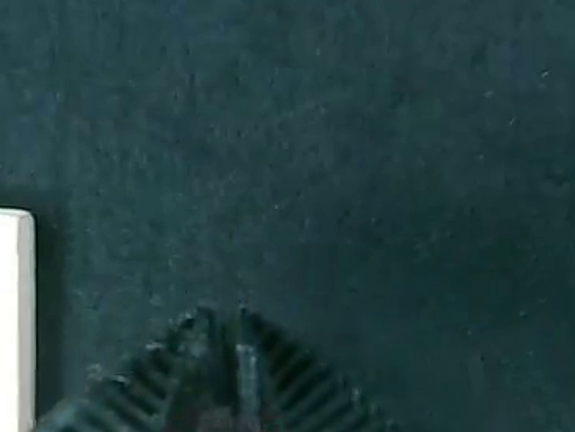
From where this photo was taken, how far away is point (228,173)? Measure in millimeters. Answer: approximately 145mm
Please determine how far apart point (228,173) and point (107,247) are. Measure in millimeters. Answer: approximately 30mm
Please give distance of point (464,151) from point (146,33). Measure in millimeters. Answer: approximately 67mm
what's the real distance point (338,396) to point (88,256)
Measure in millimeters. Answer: approximately 67mm
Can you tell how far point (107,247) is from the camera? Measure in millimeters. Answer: approximately 147mm
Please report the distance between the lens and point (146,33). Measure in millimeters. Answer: approximately 143mm
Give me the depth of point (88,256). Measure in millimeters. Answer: approximately 148mm
